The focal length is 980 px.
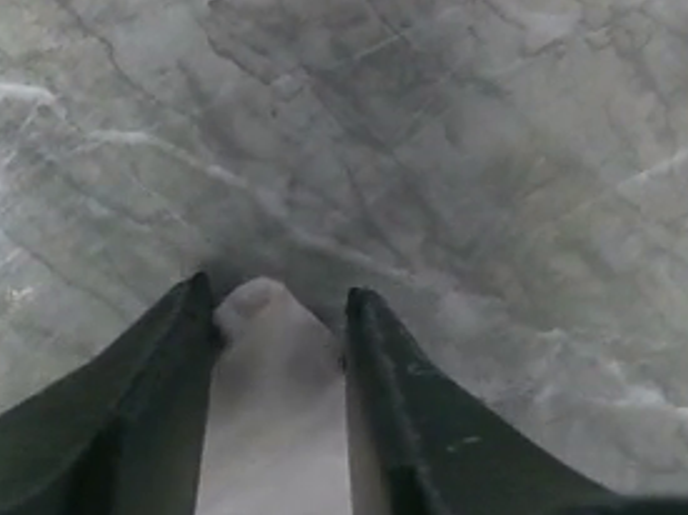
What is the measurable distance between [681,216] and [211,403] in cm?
8.1

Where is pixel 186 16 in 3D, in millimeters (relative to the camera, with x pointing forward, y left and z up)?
(140, 23, 35)

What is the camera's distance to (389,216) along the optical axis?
0.153 metres

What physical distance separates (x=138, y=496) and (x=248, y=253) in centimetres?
6.4

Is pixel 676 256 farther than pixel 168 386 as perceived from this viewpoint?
Yes

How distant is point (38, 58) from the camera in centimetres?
13.9

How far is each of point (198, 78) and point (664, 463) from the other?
103mm

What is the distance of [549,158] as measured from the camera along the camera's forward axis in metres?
0.153

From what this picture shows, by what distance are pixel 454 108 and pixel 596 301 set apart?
0.040 m

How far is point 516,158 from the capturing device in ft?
0.499

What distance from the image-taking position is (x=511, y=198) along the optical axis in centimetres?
15.4

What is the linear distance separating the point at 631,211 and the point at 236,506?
81 mm

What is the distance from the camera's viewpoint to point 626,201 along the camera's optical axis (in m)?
0.156

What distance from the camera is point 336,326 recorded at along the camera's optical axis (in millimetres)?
158

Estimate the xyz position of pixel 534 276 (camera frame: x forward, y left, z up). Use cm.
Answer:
(15.9, -3.0, -0.3)

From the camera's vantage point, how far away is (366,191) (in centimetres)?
15.1

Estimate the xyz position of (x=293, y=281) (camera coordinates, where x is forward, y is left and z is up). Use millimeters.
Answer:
(154, 8, -3)

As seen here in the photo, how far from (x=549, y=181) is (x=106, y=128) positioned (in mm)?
68

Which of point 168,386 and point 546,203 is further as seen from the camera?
point 546,203

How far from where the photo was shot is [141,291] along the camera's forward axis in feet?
0.498
